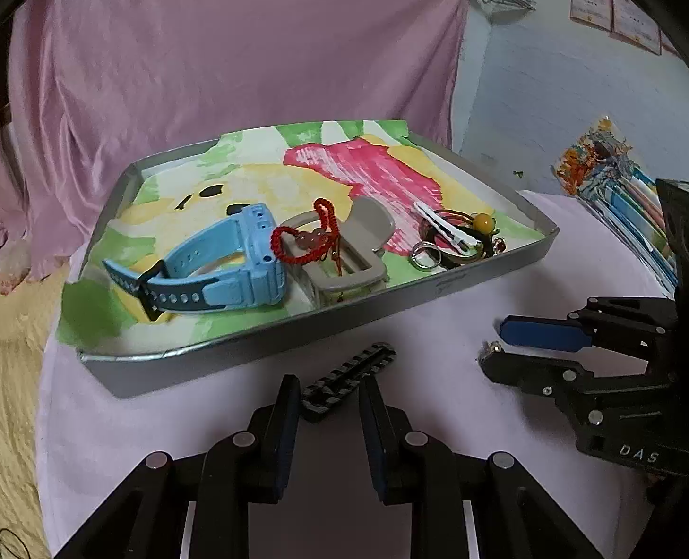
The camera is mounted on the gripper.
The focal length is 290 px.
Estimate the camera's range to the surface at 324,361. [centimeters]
13.4
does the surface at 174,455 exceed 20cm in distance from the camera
no
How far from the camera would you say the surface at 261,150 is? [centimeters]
28.1
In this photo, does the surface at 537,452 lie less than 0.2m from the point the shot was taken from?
yes
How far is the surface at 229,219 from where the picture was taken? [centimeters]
15.1
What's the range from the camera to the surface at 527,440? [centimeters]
11.3
